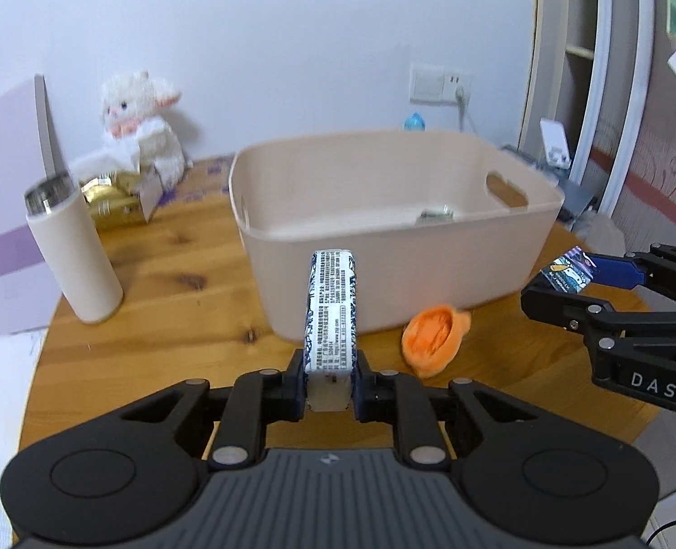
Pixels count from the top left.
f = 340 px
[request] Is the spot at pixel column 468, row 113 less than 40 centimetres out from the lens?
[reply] nope
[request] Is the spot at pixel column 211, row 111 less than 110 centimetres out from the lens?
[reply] yep
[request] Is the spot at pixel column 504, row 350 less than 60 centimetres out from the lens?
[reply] yep
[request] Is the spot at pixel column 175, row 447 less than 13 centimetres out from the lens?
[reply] yep
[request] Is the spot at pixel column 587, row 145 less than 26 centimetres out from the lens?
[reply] nope
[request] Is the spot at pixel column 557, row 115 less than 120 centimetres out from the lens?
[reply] yep
